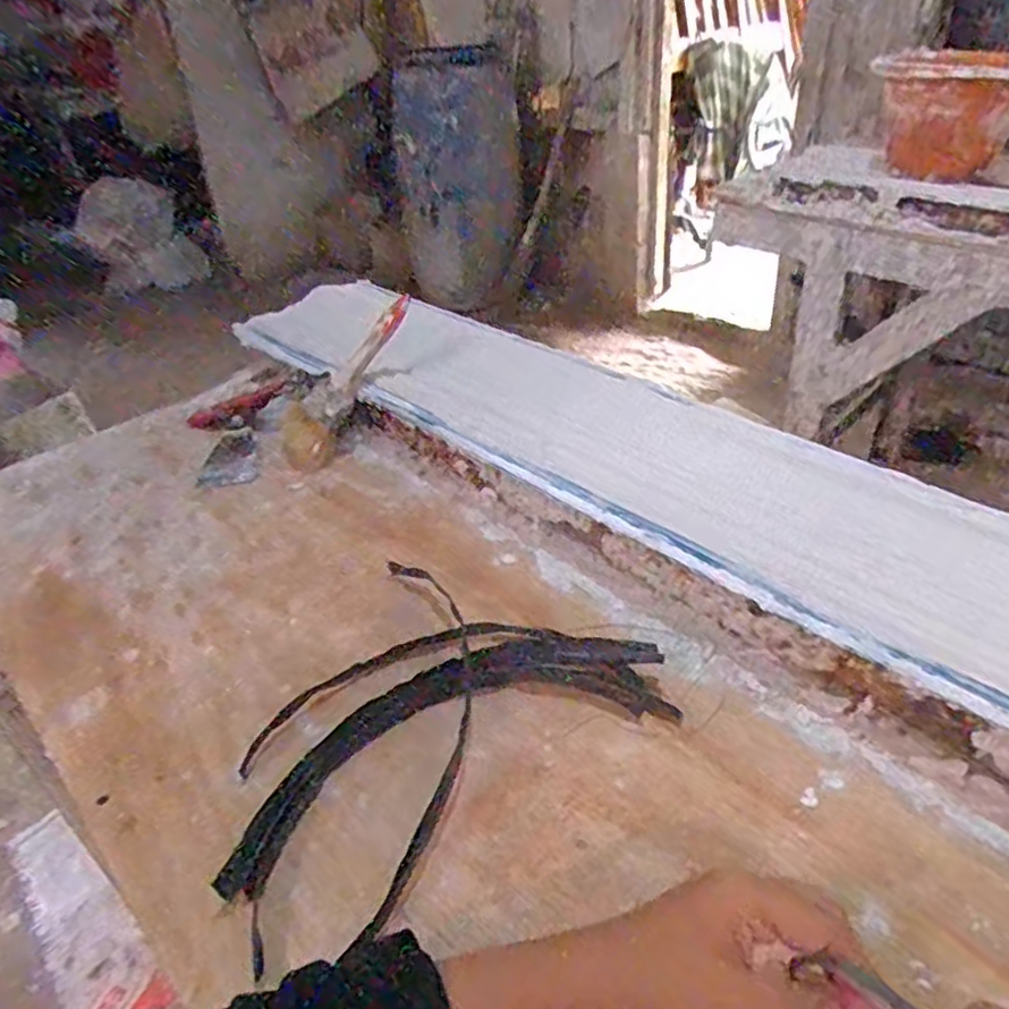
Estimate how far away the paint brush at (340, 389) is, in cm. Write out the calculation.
Edges: (399, 296), (306, 473)
Real size parallel to the image plane ≈ 20.6 cm
Size in pixels = √((399 - 306)² + (473 - 296)²) = 200 px
Focal length ≈ 750 px
Distance from the camera = focal length · real size / size in pixels = 750 · 20.6 / 200 = 77.3 cm
